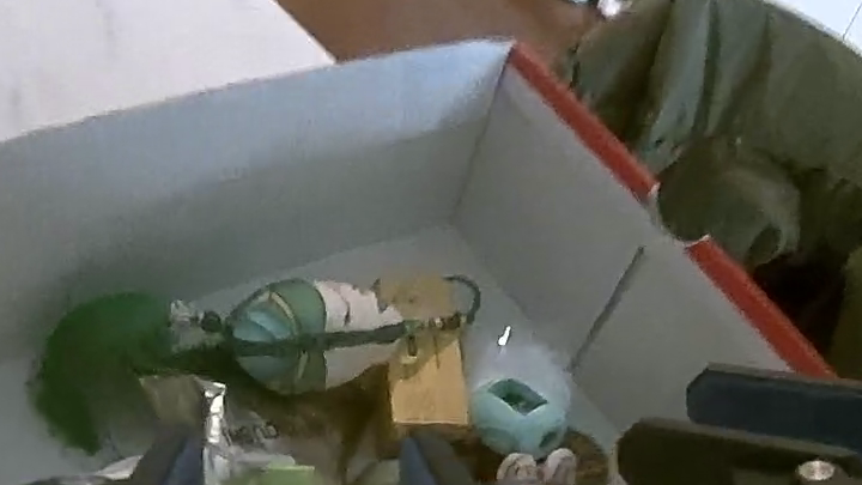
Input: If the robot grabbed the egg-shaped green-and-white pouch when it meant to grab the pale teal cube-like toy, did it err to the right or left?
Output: left
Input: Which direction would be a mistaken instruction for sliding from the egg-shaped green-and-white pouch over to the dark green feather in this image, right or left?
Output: right
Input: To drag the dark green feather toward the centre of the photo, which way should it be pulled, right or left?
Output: right
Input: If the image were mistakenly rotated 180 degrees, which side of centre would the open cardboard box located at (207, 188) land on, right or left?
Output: right
